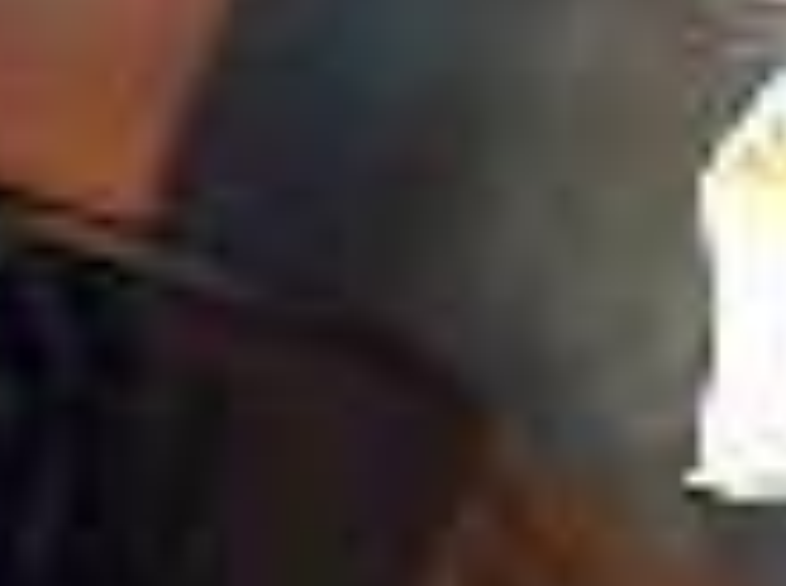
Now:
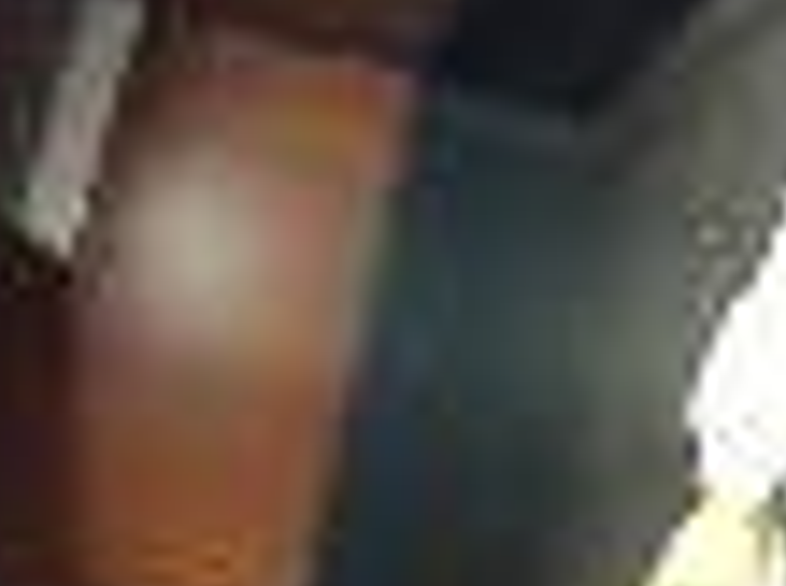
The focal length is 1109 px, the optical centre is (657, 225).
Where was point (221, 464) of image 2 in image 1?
[84, 10]
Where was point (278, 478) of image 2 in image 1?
[154, 36]
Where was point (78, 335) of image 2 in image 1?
out of view
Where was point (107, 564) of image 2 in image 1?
out of view
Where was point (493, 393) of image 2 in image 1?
out of view
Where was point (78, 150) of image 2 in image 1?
out of view
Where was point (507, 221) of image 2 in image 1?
out of view
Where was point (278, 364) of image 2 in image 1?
out of view
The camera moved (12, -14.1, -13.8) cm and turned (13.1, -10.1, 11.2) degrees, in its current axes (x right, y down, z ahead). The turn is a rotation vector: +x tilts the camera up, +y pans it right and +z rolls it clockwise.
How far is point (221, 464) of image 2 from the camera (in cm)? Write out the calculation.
Same point in image 1: (84, 10)
Lens distortion: too large to triangulate
Depth ≈ 110.2 cm
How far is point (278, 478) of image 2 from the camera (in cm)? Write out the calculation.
Same point in image 1: (154, 36)
Lens distortion: too large to triangulate
Depth ≈ 111.5 cm
